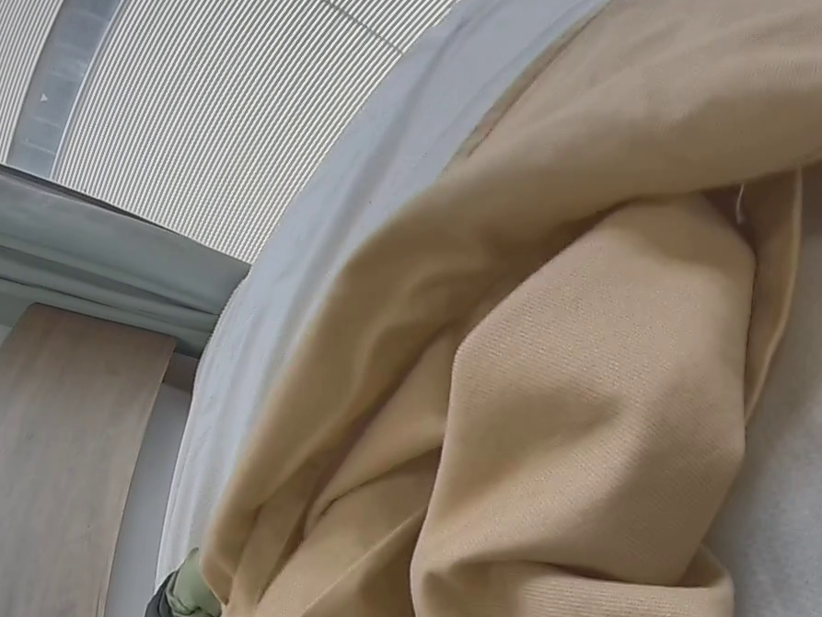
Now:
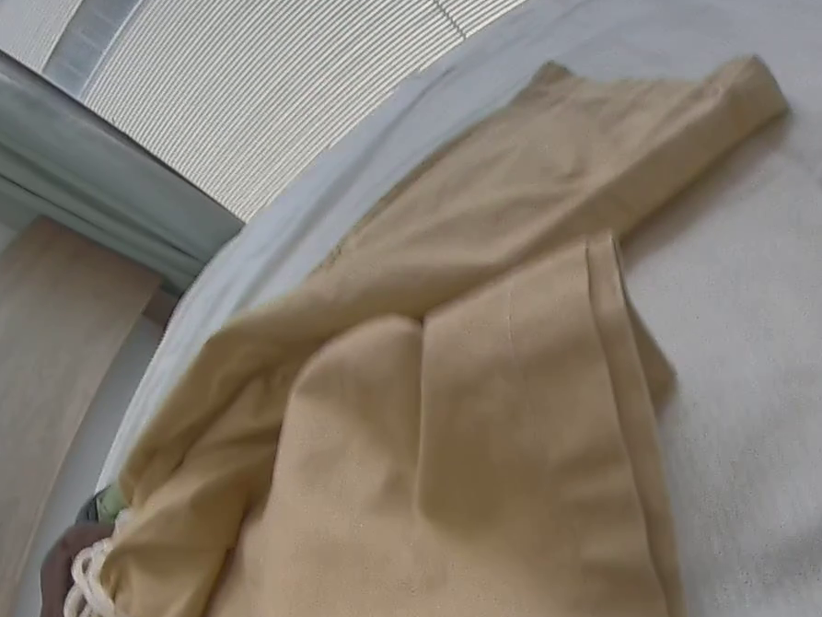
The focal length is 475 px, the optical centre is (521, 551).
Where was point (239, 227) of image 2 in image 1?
[247, 264]
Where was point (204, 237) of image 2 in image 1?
[210, 286]
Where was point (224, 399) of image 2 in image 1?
[384, 393]
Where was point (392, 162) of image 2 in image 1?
[446, 111]
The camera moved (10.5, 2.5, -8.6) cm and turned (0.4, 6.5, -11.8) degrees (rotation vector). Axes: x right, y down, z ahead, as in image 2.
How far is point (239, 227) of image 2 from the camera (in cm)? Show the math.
Match in image 1: (247, 264)
Lens distortion: too large to triangulate
Depth by eye ≈ 91.4 cm
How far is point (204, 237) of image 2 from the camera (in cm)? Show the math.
Match in image 1: (210, 286)
Lens distortion: too large to triangulate
Depth by eye ≈ 89.3 cm
